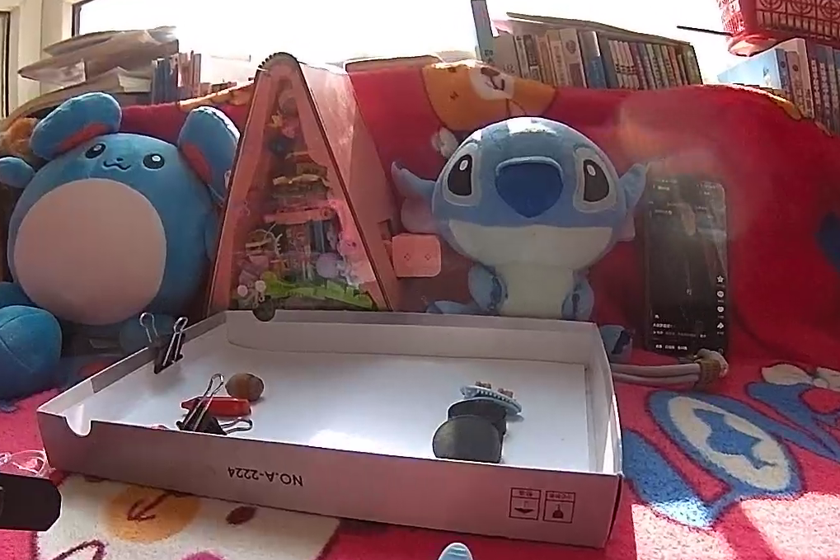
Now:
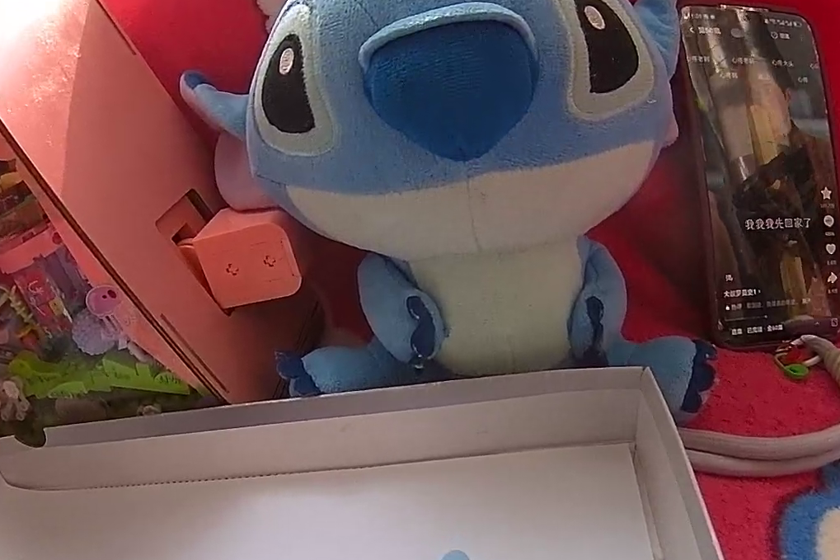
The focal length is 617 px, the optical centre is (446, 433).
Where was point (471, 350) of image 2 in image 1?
[516, 306]
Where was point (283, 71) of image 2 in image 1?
[461, 168]
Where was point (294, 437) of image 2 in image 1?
[424, 332]
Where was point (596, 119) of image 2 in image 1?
[585, 212]
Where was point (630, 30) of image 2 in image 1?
[607, 177]
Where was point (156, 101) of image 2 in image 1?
[378, 169]
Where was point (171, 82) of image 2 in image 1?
[386, 163]
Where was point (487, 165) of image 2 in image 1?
[537, 221]
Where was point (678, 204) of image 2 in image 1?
[633, 276]
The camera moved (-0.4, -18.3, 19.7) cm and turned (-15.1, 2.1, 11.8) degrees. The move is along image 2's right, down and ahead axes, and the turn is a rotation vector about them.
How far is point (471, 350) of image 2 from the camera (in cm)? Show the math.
Same point in image 1: (516, 306)
Lens distortion: small
Corrected for the turn = (516, 306) rotated by (15.1, -2.1, -11.8) degrees = (451, 113)
Disparity in y = 113 - 350 = -237 px
Pixels from centre = 113 - 433 = -320 px
Depth = (focal length × move down - pixels from centre × move ahead) / disparity = (617 × (-18.3) - (-320) × 19.7) / (-237) = (-11291.1 - (-6304)) / (-237) = -4987.1 / (-237) = 21.0 cm
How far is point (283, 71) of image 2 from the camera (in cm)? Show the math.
Same point in image 1: (461, 168)
Lens distortion: too large to triangulate
Depth by eye ≈ 15.9 cm
